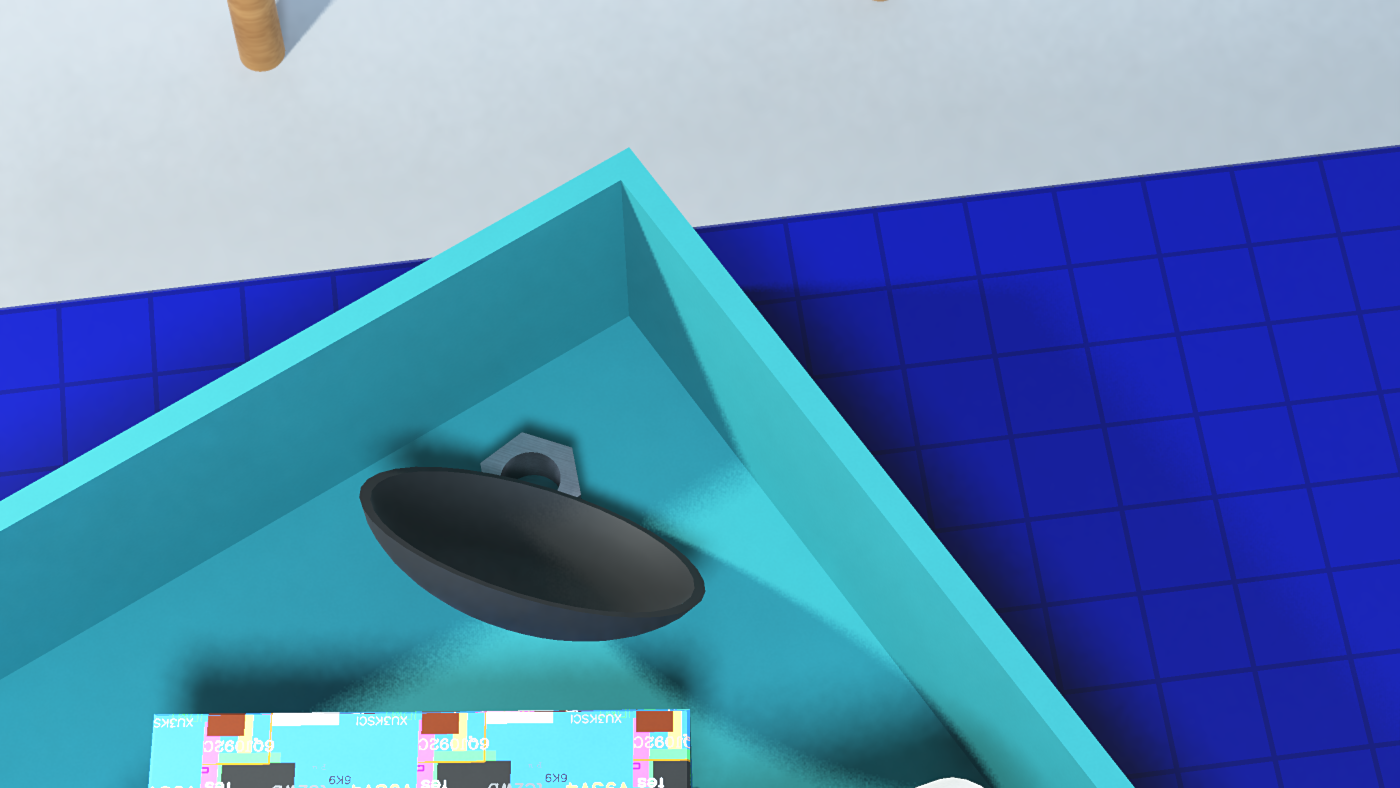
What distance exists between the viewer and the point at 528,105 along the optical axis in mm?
2070

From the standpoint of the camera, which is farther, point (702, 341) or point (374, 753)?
point (702, 341)

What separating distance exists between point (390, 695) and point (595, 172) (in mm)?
152

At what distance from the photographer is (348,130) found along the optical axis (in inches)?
81.22

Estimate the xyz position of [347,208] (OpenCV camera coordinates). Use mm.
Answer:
(-209, -110, 2036)

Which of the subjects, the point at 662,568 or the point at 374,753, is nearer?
the point at 374,753

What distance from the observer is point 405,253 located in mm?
2020

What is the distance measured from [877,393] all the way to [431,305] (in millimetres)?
138

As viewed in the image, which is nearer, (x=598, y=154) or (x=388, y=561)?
(x=388, y=561)

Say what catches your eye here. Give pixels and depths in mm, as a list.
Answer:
- bowl (528, 555): 927 mm

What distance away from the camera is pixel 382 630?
0.938 m

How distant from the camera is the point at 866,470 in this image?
878mm

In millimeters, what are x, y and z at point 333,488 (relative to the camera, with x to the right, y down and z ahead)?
(-102, 26, 959)

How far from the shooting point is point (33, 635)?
0.924 m

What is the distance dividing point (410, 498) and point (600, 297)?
3.51 inches

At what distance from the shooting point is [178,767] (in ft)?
2.831

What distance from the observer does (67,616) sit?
92.7 cm

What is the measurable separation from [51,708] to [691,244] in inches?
8.41
